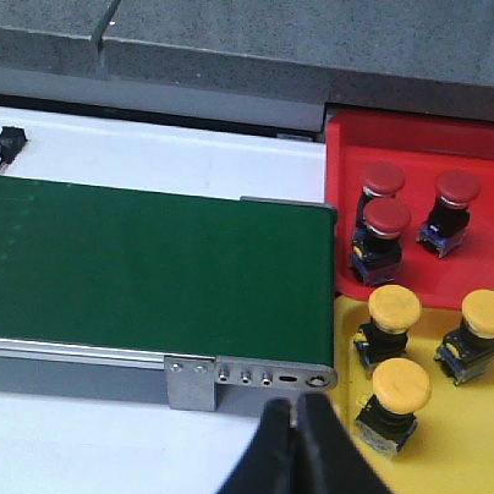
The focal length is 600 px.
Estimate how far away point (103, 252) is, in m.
0.437
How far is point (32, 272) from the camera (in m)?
0.419
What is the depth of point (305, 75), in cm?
58.1
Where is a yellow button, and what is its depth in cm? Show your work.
Pixel: (401, 382)
Edges: (373, 386), (431, 386)
Size in the image = 431 - 373 = 58 px
Real size ≈ 3.6 cm
Depth = focal length · real size / size in the image = 600 · 3.6 / 58 = 37.2 cm
